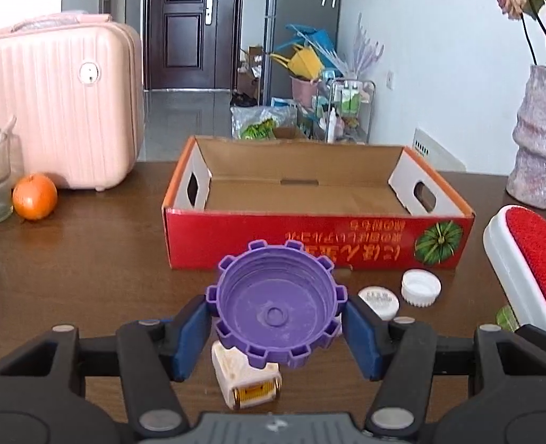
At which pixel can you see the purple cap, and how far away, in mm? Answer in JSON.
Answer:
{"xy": [274, 309], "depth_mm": 151}

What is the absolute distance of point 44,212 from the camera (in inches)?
18.01

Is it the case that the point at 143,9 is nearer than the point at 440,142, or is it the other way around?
the point at 440,142

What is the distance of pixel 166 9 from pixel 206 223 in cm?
460.7

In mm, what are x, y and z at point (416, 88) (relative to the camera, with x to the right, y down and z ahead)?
(612, -567, 1549)

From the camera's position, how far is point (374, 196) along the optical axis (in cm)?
58.6

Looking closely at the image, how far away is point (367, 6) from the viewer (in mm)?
2097

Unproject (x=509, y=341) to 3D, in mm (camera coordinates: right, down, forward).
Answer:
(59, 31, 85)

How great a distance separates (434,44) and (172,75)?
3.79 m

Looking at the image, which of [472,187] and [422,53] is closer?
[472,187]

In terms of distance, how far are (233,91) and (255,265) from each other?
472.8 cm

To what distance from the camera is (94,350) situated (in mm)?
92

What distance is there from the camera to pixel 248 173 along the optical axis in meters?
0.59

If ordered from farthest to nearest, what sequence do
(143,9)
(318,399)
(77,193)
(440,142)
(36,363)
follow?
(143,9) > (440,142) > (77,193) > (318,399) > (36,363)

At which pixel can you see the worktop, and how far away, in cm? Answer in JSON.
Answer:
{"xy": [67, 277], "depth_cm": 37.3}

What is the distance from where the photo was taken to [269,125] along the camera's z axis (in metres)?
2.67

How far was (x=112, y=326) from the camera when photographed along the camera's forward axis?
324 millimetres

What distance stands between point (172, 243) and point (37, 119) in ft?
0.93

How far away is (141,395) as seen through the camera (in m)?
0.07
